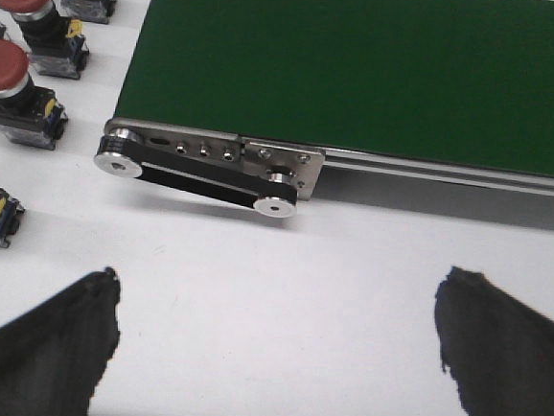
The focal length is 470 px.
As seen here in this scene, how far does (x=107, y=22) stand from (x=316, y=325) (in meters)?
0.298

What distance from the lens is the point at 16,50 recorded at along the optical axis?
0.285 m

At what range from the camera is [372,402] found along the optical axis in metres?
0.290

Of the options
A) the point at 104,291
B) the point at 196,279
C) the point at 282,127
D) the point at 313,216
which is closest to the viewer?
the point at 104,291

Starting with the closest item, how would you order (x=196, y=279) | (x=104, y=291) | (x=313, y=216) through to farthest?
1. (x=104, y=291)
2. (x=196, y=279)
3. (x=313, y=216)

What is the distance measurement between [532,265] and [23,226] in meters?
0.351

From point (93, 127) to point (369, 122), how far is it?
0.206m

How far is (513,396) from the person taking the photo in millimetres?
81

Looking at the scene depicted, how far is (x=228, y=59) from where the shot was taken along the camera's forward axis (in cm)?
30.1

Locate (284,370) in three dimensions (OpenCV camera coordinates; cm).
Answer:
(0.4, 10.0, 29.4)

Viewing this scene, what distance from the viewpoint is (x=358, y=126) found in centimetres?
28.6

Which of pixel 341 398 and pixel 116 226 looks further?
pixel 116 226

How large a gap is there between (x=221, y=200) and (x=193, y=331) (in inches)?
3.31

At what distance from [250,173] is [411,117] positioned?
0.108 meters

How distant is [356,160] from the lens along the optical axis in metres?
0.283

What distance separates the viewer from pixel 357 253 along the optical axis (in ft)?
1.074

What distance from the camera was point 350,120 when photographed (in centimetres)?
28.7

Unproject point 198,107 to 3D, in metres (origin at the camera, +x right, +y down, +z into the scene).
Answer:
(-0.047, -0.061, 0.284)

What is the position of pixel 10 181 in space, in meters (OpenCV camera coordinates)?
(-0.186, -0.019, 0.333)

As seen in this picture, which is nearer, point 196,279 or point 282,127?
point 282,127

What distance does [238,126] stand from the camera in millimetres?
280

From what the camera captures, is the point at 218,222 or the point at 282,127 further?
the point at 218,222
